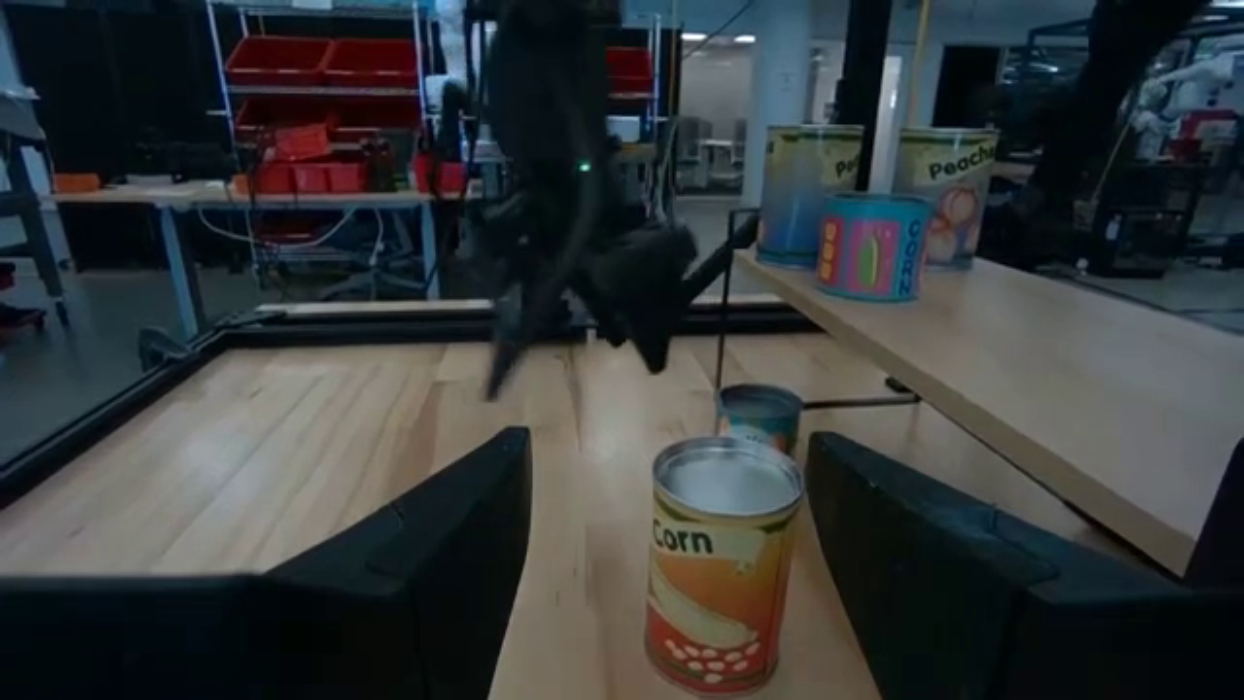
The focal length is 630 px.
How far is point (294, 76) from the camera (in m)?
3.566
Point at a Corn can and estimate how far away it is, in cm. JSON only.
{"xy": [724, 566], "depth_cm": 26.8}
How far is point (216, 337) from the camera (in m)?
0.707
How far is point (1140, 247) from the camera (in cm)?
360.5
